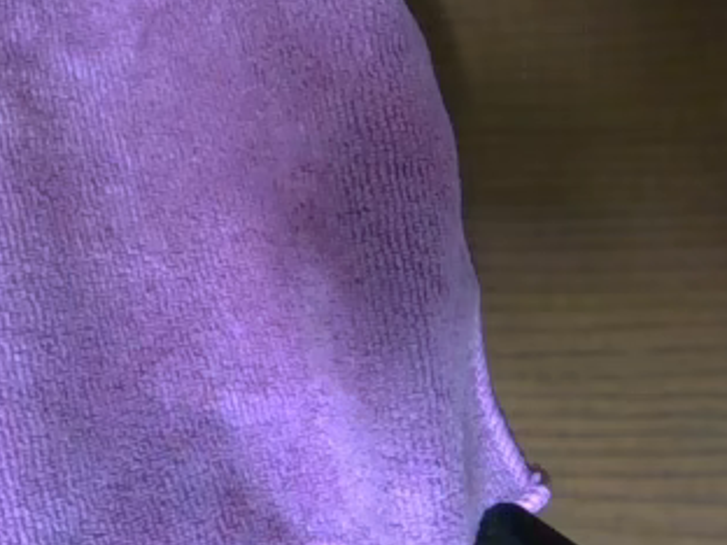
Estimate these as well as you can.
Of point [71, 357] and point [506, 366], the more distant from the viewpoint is point [506, 366].
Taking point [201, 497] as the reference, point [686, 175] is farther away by 3.5 centimetres.
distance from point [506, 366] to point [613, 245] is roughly 4.1 centimetres
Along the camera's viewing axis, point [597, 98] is 21.0 centimetres out.
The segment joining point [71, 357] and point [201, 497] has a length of 4.6 centimetres.
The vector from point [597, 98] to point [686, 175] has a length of 2.9 centimetres.
